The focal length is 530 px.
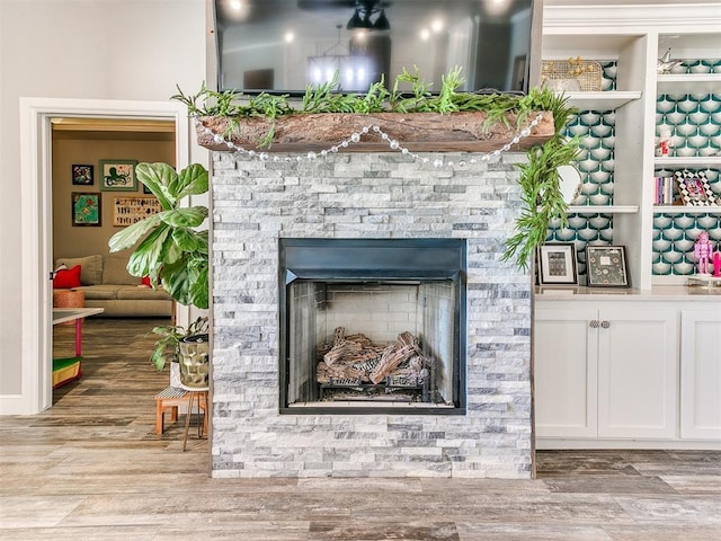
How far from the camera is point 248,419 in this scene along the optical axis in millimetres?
2508

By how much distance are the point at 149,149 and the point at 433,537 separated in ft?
26.1

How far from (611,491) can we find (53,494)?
8.18ft

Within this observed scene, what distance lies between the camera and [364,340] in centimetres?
281

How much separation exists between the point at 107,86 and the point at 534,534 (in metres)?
3.41

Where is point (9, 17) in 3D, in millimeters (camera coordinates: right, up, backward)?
(-2195, 1582, -3301)

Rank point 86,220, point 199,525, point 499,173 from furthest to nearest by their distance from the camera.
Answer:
point 86,220
point 499,173
point 199,525

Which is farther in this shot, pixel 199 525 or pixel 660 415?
pixel 660 415

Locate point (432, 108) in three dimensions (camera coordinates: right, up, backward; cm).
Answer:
(31, 70, -228)

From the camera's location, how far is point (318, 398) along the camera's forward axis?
8.71ft

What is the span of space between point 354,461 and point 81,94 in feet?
9.17

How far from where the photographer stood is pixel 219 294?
2.49 meters

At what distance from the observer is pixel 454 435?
98.6 inches

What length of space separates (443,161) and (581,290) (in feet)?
4.03

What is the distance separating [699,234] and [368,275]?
2.30 metres

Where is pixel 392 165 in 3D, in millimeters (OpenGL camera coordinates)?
(150, 491, -2457)

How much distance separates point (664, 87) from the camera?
3230 mm

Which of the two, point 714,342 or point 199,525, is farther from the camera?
point 714,342

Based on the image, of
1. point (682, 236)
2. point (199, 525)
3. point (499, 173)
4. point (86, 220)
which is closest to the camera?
point (199, 525)

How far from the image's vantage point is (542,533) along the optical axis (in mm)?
2035

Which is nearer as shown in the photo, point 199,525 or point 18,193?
point 199,525

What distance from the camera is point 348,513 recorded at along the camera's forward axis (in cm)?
217

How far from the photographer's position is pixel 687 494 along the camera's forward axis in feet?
7.79
